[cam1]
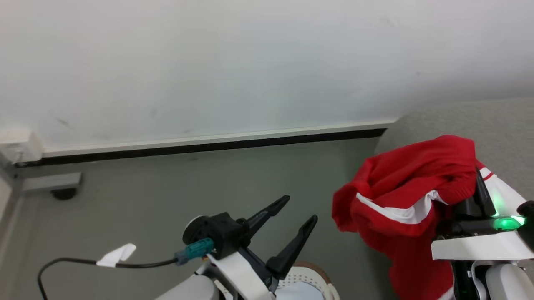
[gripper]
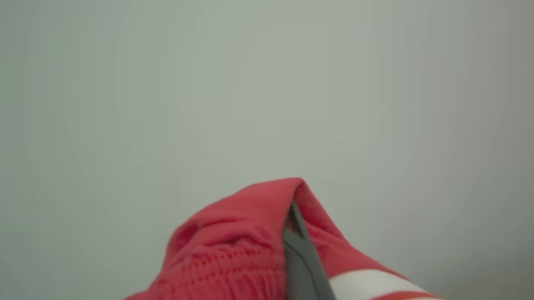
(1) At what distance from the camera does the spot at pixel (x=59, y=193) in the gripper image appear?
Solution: 64.2 centimeters
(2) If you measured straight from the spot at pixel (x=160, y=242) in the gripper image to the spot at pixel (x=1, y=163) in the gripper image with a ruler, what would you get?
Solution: 43.6 centimeters
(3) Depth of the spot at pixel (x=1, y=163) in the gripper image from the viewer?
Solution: 64.0 centimeters
